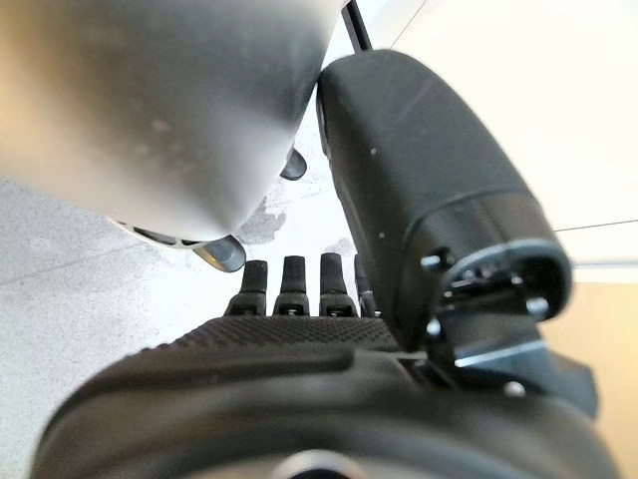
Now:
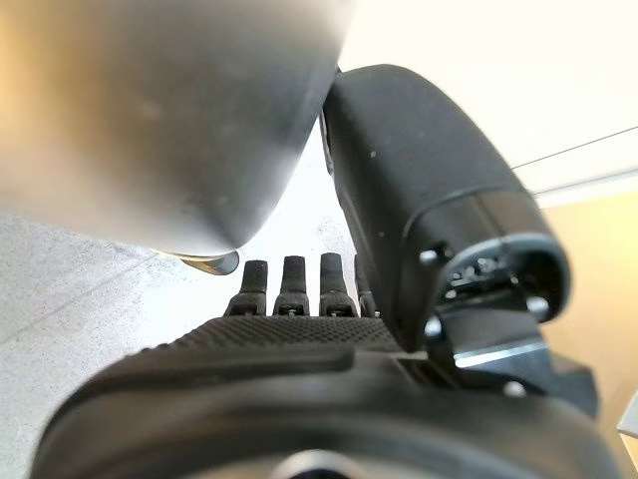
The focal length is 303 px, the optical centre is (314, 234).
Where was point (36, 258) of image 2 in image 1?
[61, 213]
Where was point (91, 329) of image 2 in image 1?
[89, 291]
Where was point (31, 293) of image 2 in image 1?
[47, 244]
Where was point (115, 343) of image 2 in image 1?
[107, 311]
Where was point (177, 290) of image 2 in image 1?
[179, 275]
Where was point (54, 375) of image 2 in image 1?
[43, 326]
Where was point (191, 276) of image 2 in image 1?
[196, 265]
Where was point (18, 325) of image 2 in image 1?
[27, 270]
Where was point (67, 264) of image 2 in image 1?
[86, 225]
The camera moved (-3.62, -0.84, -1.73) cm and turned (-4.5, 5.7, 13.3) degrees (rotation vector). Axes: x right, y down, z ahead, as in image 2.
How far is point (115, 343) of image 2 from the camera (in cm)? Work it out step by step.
Same point in image 1: (107, 311)
Lens distortion: small
Without the rotation = (107, 311) rotated by (4.5, -5.7, -13.3) degrees = (88, 342)
Parallax in x = 88 - 115 = -27 px
Pixels from centre = 88 - 314 = -226 px
Depth = (focal length * move right - pixels from centre * move ahead) / parallax = (303 * (-3.62) - (-226) * (-1.73)) / (-27) = (-1096.86 - 390.98) / (-27) = -1487.84 / (-27) = 55.1 cm
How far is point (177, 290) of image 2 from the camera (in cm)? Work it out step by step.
Same point in image 1: (179, 275)
Lens distortion: small
Without the rotation = (179, 275) rotated by (4.5, -5.7, -13.3) degrees = (154, 287)
Parallax in x = 154 - 177 = -23 px
Pixels from centre = 154 - 314 = -160 px
Depth = (focal length * move right - pixels from centre * move ahead) / parallax = (303 * (-3.62) - (-160) * (-1.73)) / (-23) = (-1096.86 - 276.8) / (-23) = -1373.66 / (-23) = 59.7 cm
